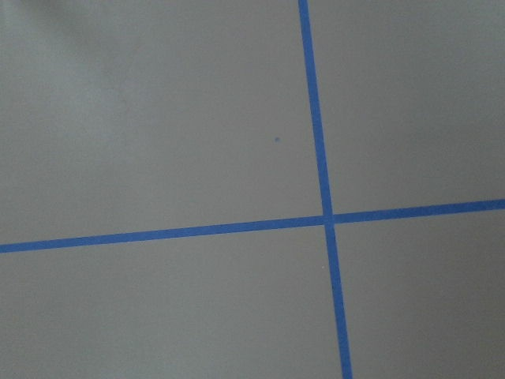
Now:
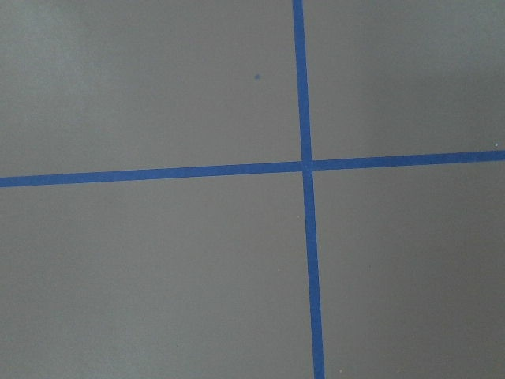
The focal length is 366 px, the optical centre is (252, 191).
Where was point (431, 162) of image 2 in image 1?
[449, 211]
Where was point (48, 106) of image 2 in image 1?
[96, 176]
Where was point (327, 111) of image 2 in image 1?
[345, 168]
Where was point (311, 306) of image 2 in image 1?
[339, 352]
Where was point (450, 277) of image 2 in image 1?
[474, 323]
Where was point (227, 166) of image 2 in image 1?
[255, 223]
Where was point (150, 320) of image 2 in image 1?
[191, 365]
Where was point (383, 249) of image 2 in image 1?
[406, 296]
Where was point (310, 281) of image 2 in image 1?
[337, 328]
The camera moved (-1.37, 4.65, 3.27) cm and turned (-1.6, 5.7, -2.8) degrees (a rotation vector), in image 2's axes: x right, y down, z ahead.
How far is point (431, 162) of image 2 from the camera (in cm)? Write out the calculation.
Match in image 1: (449, 211)
Lens distortion: small
With the camera's turn undone = (449, 211) rotated by (1.6, -5.7, 2.8) degrees = (403, 208)
Parallax in y = 208 - 162 = 46 px
Pixels from centre = 208 - 191 = 17 px
Depth = (focal length * move down - pixels from centre * move ahead) / parallax = (366 * 4.65 - 17 * 3.27) / 46 = (1701.9 - 55.59) / 46 = 1646.31 / 46 = 35.8 cm
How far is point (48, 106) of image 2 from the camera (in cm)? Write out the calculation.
Match in image 1: (96, 176)
Lens distortion: small
With the camera's turn undone = (96, 176) rotated by (1.6, -5.7, 2.8) degrees = (52, 156)
Parallax in y = 156 - 106 = 50 px
Pixels from centre = 156 - 191 = -35 px
Depth = (focal length * move down - pixels from centre * move ahead) / parallax = (366 * 4.65 - (-35) * 3.27) / 50 = (1701.9 - (-114.45)) / 50 = 1816.35 / 50 = 36.3 cm
